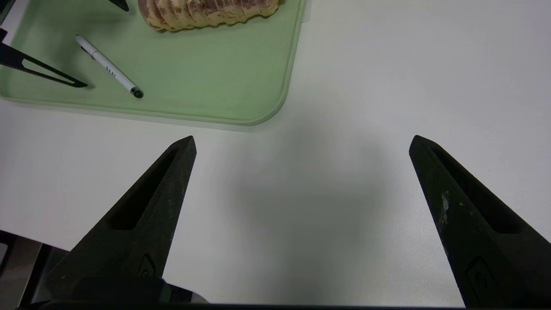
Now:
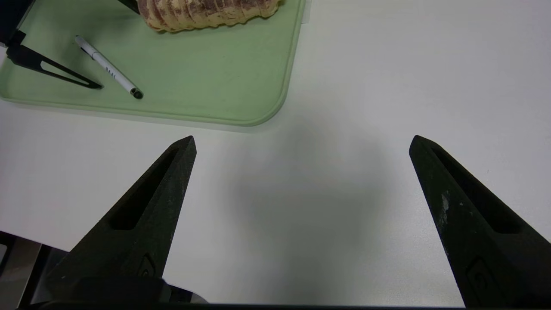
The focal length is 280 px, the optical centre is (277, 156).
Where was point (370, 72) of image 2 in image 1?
[371, 71]
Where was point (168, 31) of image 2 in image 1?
[168, 30]
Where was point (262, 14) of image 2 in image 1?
[263, 13]
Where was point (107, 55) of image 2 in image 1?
[107, 54]
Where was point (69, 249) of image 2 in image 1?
[69, 249]
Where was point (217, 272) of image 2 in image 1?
[217, 272]
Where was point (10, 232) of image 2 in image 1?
[11, 231]
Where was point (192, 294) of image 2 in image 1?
[192, 294]
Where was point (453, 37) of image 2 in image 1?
[454, 37]
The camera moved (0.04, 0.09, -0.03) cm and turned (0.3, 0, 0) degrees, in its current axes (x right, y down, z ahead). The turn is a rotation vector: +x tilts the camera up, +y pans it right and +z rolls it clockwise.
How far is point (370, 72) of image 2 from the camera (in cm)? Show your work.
Match in image 1: (371, 71)
Lens distortion: small
Corrected for the turn = (371, 71) rotated by (-0.3, 0, 0) degrees = (371, 73)
Disparity in x = 371 - 370 = 1 px, too small to triangulate
Depth by eye ≈ 23.0 cm
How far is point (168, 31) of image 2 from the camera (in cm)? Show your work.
Match in image 1: (168, 30)
Lens distortion: small
Corrected for the turn = (168, 30) rotated by (-0.3, 0, 0) degrees = (168, 32)
Disparity in y = 32 - 31 = 1 px, too small to triangulate
Depth by eye ≈ 29.4 cm
